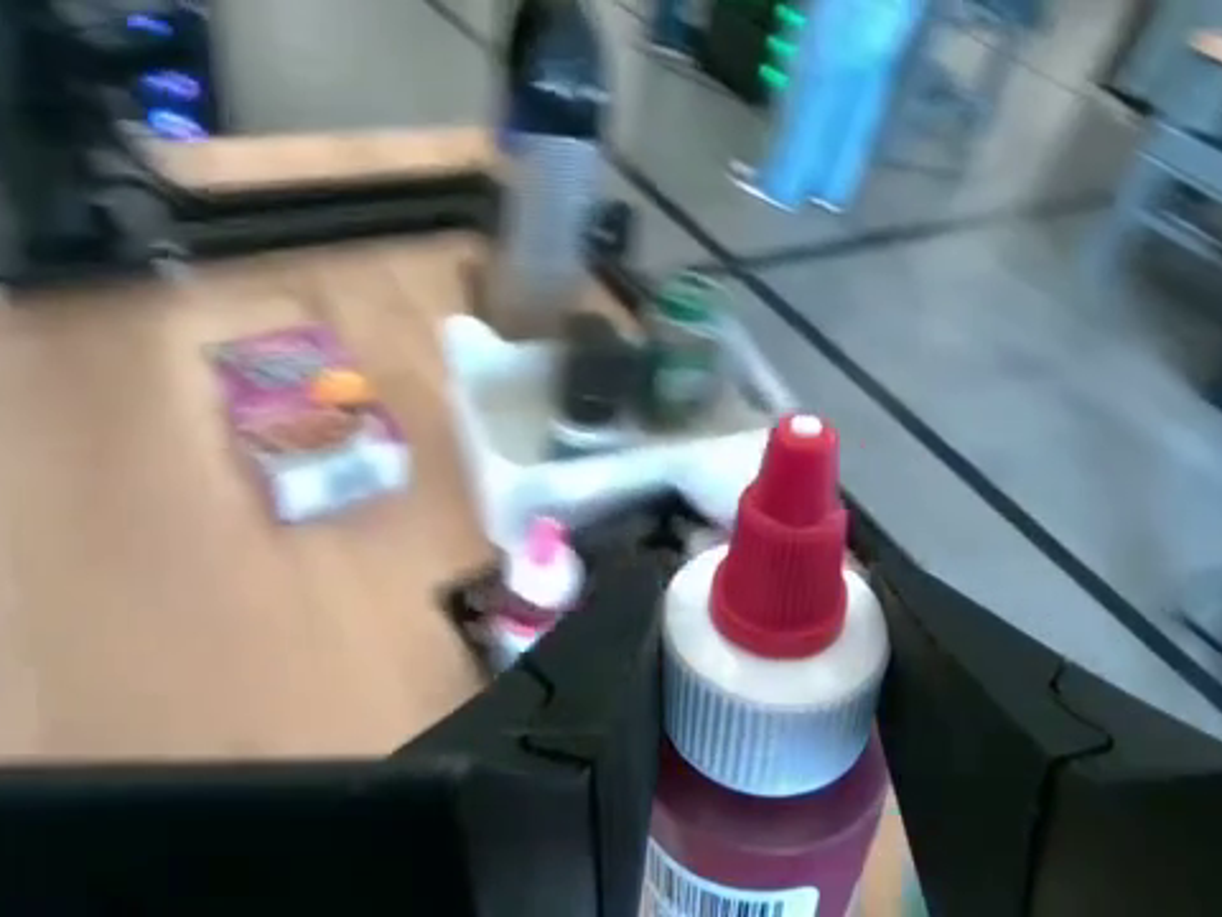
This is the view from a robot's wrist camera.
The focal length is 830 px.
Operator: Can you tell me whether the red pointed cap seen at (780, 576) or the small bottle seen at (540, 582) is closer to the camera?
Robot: The red pointed cap is in front.
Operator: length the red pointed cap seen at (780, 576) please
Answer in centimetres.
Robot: It measures roughly 2.5 centimetres.
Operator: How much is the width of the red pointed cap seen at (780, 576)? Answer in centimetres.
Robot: Close to 1.1 centimetres.
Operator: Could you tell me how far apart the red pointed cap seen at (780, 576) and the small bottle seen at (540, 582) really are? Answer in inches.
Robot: About 11.5 inches, straight-line.
